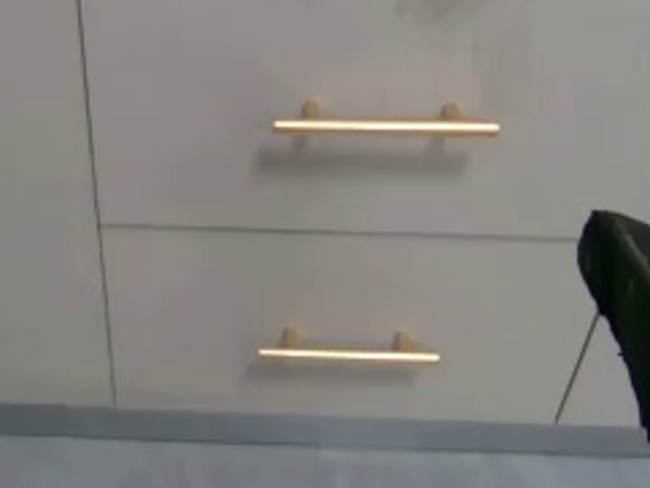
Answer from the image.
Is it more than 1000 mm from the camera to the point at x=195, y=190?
No.
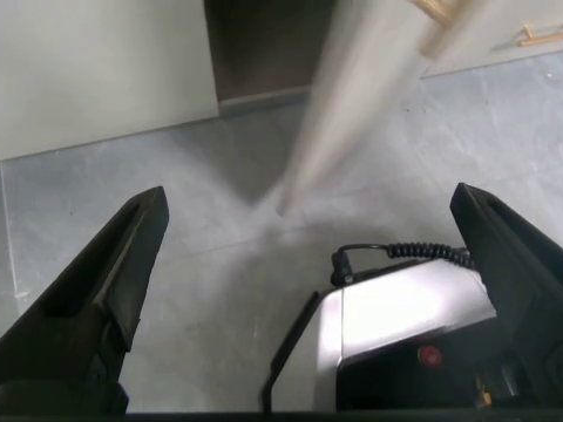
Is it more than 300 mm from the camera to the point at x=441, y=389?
Yes.
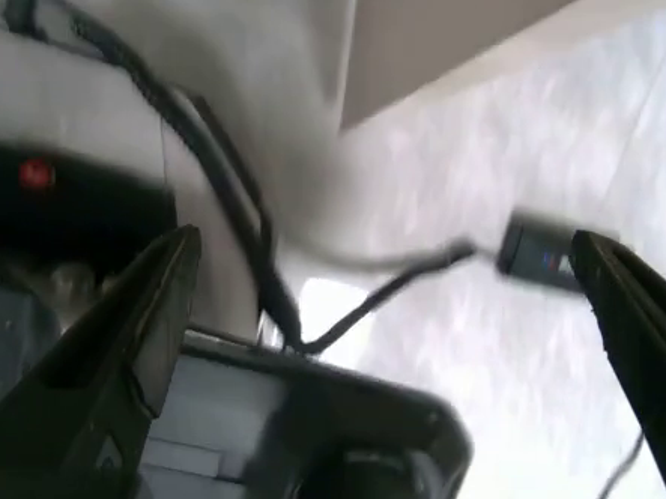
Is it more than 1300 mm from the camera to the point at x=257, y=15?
No.
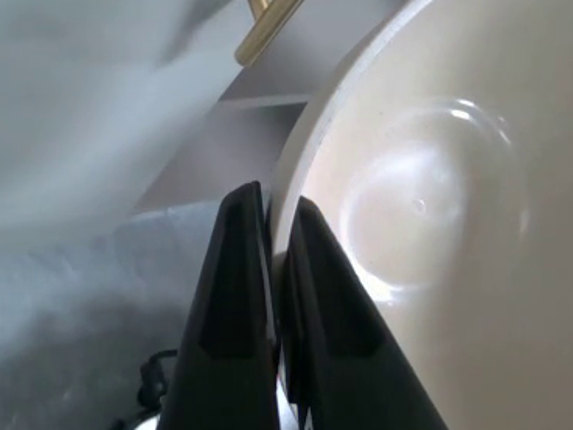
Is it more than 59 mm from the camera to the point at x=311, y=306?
Yes.
